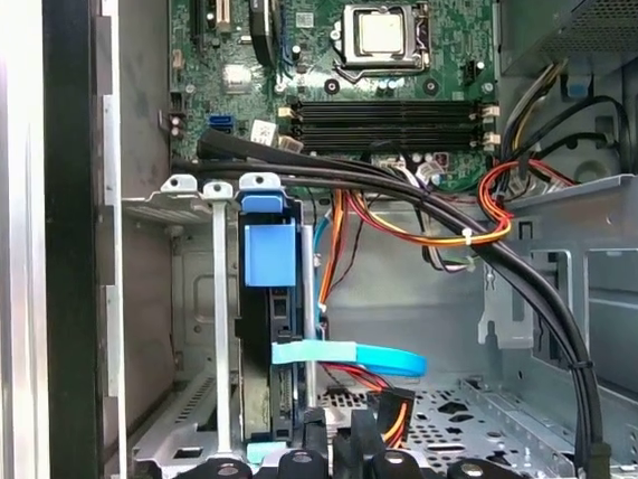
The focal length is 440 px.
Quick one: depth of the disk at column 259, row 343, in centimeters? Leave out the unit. 18.8
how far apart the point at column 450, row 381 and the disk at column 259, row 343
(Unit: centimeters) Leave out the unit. 21.2
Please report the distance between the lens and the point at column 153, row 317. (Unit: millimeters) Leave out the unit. 284
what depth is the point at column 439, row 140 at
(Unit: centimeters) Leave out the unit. 32.8
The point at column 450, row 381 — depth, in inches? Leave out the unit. 13.5
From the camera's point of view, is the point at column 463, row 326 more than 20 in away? no
